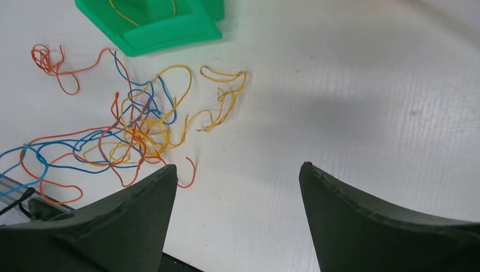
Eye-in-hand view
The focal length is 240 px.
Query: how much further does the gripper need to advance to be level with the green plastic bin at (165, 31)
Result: 0.139 metres.
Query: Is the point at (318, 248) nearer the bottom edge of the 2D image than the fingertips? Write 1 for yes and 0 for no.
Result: 1.
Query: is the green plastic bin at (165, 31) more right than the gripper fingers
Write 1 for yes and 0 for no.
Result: 0
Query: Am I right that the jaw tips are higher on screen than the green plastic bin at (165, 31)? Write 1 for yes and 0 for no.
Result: 0.
